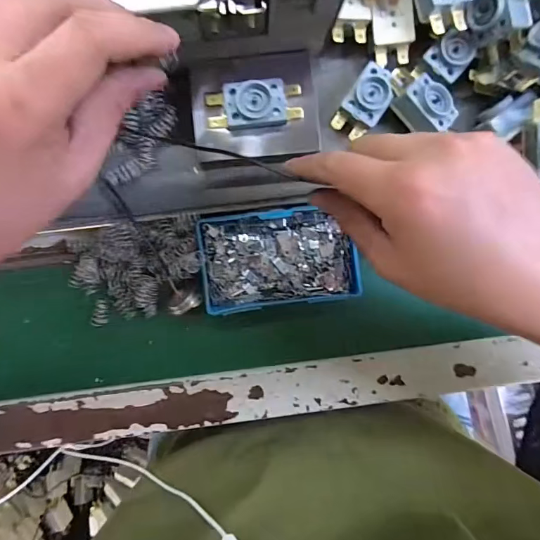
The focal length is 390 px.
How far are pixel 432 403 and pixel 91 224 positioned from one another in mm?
372

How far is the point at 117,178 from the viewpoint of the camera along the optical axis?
258 mm

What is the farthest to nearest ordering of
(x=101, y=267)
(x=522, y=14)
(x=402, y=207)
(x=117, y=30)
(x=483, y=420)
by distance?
(x=483, y=420)
(x=101, y=267)
(x=522, y=14)
(x=402, y=207)
(x=117, y=30)

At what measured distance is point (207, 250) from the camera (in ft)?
0.95

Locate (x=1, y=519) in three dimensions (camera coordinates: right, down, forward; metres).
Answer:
(-0.435, 0.398, 0.657)

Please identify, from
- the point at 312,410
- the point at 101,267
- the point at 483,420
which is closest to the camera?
the point at 101,267

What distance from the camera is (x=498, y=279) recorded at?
0.16 metres

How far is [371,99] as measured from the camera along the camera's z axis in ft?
0.84

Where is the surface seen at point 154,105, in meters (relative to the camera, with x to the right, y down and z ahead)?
(-0.079, -0.112, 0.254)

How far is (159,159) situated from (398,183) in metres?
0.17

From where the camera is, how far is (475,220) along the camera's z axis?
0.16m

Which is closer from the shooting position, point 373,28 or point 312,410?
point 373,28

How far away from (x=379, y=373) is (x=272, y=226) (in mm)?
145

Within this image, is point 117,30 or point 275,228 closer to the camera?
point 117,30

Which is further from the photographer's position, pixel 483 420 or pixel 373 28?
pixel 483 420

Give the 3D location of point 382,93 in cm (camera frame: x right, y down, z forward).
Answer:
(7.5, -11.8, 25.3)

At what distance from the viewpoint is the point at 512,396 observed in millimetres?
552

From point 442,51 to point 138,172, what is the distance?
221 mm

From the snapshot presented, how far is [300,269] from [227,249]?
5.8 centimetres

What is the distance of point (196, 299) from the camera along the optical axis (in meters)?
0.29

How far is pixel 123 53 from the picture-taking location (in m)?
0.14

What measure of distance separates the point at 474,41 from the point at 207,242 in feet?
0.74

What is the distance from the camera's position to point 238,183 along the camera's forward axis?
27.8 cm
